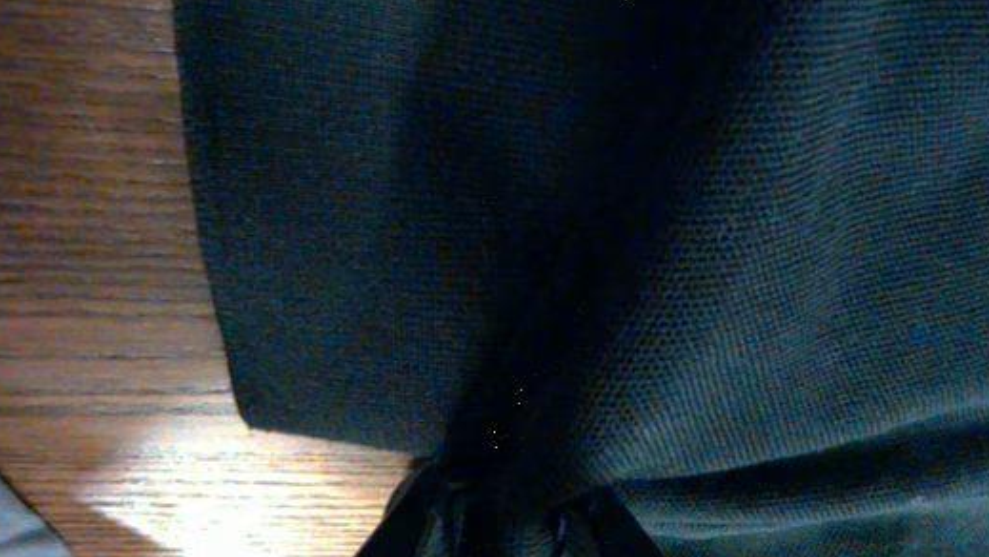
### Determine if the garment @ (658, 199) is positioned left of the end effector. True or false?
false

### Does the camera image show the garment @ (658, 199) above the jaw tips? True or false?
true

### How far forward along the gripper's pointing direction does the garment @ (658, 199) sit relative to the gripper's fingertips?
1.3 cm

